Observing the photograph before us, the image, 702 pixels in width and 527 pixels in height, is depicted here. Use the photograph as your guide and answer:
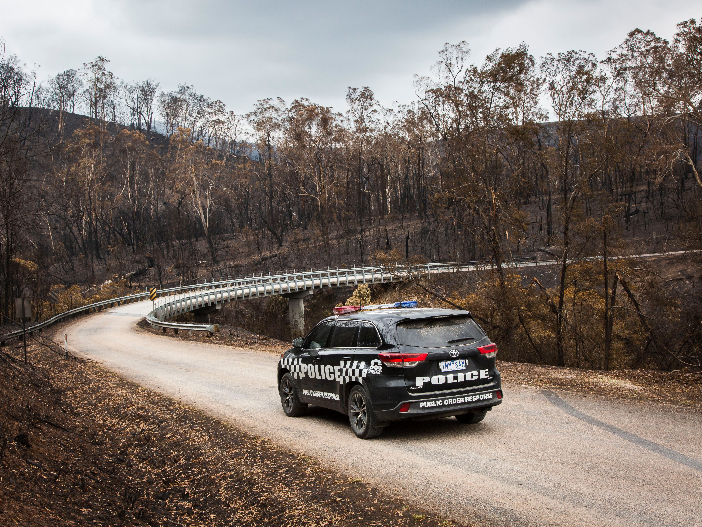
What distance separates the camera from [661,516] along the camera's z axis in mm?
4494

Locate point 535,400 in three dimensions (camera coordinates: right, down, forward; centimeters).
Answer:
(316, 234, 945)

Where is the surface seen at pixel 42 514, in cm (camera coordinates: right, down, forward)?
(-249, 203, 440)

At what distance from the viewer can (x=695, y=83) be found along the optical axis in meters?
19.3

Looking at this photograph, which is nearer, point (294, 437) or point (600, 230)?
point (294, 437)

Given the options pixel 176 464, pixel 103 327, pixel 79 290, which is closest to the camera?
pixel 176 464

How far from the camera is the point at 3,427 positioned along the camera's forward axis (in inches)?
252

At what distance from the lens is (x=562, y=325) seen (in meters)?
24.0

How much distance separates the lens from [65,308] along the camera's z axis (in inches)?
1936

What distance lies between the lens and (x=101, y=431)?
30.9 ft

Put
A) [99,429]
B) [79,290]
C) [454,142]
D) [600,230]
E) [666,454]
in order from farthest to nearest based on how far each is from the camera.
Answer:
[79,290] → [454,142] → [600,230] → [99,429] → [666,454]

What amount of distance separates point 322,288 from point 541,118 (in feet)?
76.0

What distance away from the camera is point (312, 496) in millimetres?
5467

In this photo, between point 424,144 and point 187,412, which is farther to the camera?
point 424,144

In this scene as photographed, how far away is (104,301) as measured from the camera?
45.6 m

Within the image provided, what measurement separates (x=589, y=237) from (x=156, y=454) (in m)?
20.2

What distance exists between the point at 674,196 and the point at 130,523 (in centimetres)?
7565

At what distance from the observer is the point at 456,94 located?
2767 centimetres

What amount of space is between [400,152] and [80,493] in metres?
70.6

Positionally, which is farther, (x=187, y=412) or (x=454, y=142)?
(x=454, y=142)

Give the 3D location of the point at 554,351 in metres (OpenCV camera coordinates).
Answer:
(9.23, 4.01, 25.15)

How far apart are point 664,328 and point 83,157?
75.5 metres

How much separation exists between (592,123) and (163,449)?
2193 centimetres
